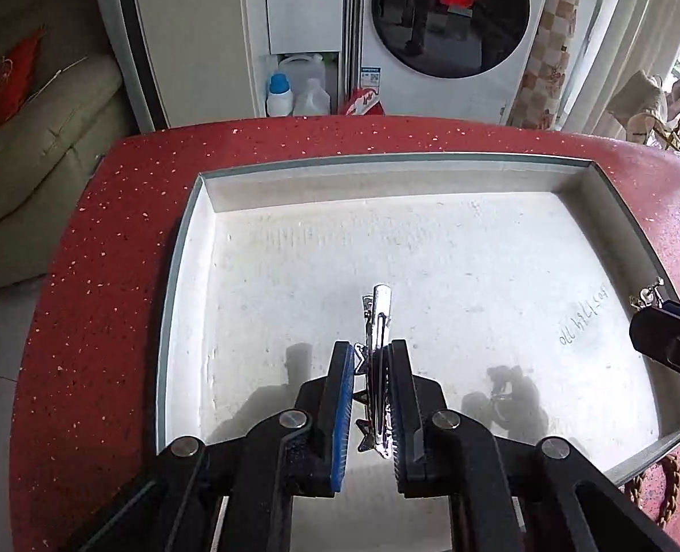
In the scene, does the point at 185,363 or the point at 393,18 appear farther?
the point at 393,18

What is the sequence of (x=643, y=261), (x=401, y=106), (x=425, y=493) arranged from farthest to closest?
(x=401, y=106), (x=643, y=261), (x=425, y=493)

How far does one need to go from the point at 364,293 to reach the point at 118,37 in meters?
0.90

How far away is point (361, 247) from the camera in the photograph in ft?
0.69

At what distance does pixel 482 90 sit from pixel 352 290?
1.16m

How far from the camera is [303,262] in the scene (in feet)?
0.68

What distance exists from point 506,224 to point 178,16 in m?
0.80

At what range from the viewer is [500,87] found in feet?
3.30

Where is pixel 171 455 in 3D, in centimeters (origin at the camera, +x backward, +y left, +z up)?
(-6.7, 3.9, -4.1)

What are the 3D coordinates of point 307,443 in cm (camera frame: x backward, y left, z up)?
(-7.8, 0.8, -4.1)

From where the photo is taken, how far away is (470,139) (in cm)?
28.2

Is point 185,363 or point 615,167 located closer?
point 185,363

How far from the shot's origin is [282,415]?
84 mm

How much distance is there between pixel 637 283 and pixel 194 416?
0.28m

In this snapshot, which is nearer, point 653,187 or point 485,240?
point 485,240

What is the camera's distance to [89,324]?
0.616 ft

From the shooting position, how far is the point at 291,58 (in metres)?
0.98

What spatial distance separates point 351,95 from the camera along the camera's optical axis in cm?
92.7

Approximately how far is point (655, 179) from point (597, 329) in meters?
0.25

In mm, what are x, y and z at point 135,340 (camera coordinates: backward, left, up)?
(-183, 122, -39)

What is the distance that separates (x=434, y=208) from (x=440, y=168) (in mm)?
27

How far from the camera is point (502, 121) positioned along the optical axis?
1.13 m

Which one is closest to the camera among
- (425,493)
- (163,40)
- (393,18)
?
(425,493)
